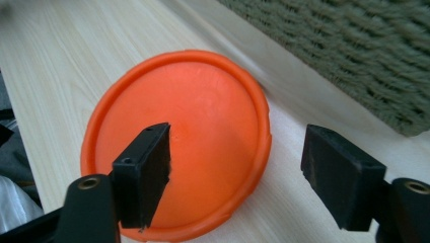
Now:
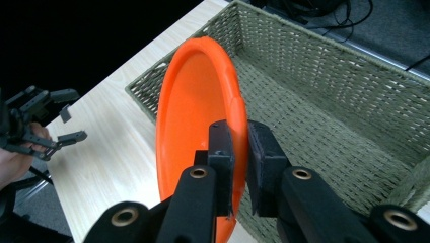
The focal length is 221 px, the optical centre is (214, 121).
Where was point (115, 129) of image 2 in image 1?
out of view
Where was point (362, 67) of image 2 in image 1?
out of view
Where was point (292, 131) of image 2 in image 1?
out of view
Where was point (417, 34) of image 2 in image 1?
out of view
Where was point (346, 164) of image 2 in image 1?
out of view
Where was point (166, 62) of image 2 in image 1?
out of view
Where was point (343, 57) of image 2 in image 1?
out of view
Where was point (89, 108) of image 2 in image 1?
out of view
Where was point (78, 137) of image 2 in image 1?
out of view
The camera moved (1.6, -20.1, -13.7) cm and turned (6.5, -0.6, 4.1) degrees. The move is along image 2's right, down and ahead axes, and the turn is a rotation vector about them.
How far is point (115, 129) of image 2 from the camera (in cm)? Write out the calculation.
Match in image 1: out of view, so can't triangulate
Depth: about 49.7 cm
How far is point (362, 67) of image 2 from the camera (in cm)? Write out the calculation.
Match in image 1: out of view, so can't triangulate
Depth: about 29.4 cm
